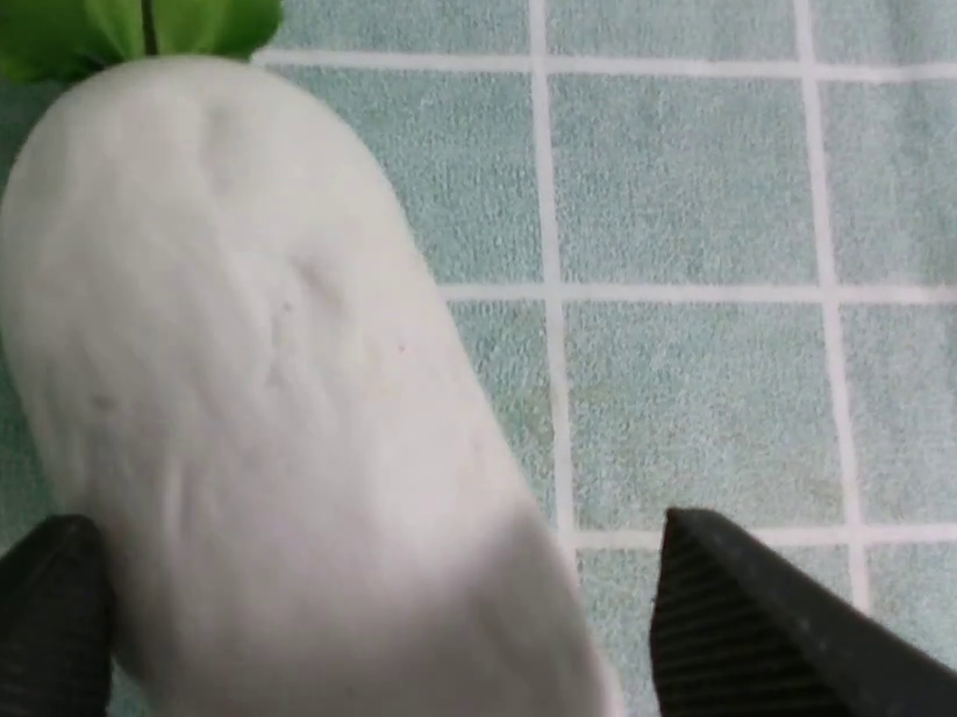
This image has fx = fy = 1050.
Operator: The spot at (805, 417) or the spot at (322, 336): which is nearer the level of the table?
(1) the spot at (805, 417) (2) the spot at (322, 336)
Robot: 1
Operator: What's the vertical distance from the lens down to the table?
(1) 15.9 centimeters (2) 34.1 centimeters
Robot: 1
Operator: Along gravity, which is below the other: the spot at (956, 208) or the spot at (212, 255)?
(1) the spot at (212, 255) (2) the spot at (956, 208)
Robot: 2
